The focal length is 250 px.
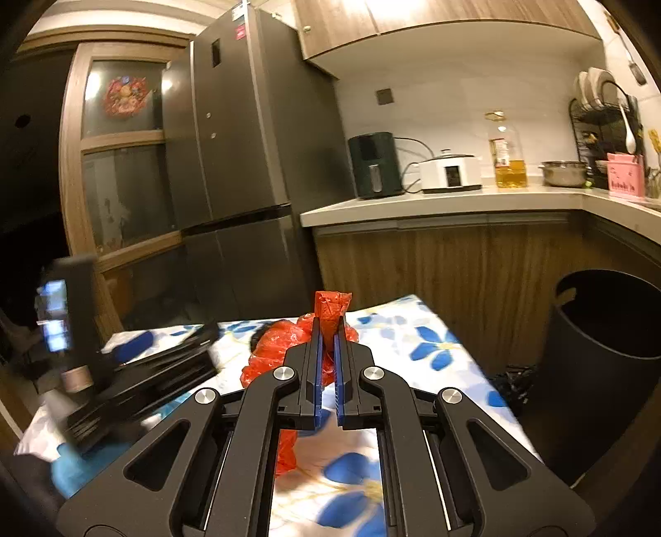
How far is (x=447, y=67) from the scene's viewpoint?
882 mm

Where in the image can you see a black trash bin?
(600, 364)

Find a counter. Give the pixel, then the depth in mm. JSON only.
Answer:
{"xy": [434, 201], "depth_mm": 679}

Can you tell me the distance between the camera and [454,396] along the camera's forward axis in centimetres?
6.5

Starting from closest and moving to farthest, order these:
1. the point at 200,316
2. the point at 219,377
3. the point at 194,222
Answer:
the point at 219,377 < the point at 194,222 < the point at 200,316

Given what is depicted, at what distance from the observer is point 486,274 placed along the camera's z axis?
0.674 m

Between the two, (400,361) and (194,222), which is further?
(194,222)

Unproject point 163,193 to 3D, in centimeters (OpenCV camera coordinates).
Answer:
(-92.0, -38.6, 116.0)

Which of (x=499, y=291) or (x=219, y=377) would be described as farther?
(x=499, y=291)

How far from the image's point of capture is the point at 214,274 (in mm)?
1087

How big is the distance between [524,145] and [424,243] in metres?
0.846

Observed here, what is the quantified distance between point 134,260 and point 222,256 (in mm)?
510

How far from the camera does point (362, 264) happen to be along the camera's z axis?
873 millimetres

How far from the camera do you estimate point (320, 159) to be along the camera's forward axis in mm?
1044

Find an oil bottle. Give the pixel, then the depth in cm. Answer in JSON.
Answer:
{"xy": [507, 153], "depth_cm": 75.8}

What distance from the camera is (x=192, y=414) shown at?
0.058 m

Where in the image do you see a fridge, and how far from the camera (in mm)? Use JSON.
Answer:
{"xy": [248, 173], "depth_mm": 806}

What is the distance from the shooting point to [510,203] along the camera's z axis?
567mm

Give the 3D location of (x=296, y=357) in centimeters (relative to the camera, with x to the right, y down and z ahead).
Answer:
(-1.3, 3.9, 9.8)

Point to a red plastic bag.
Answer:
(286, 343)

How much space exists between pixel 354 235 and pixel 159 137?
1.189 meters

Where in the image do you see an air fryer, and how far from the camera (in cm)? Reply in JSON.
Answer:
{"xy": [375, 165], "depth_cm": 100.2}

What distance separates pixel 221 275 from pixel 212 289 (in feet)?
0.454
